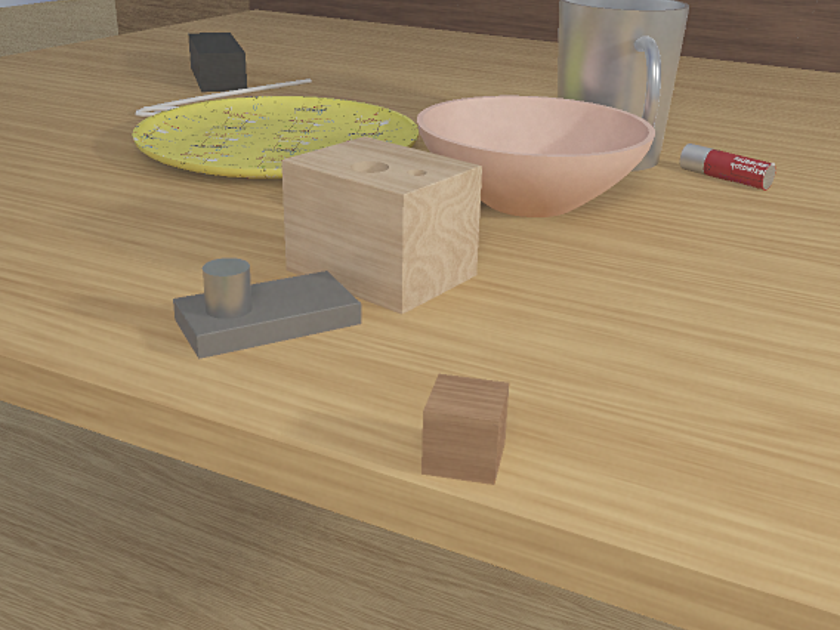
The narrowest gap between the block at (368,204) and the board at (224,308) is 0.004 m.
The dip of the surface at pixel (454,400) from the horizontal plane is 0°.
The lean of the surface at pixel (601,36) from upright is 3°.
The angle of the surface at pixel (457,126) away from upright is 33°.
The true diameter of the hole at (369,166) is 0.020 m.
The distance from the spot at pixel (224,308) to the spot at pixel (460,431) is 0.151 m.
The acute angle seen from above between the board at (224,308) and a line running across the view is 28°.
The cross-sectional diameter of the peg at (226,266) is 0.022 m.
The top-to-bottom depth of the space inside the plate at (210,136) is 0.014 m.
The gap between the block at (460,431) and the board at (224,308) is 0.102 m.
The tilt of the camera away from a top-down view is 63°.
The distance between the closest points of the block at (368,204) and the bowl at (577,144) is 0.047 m.
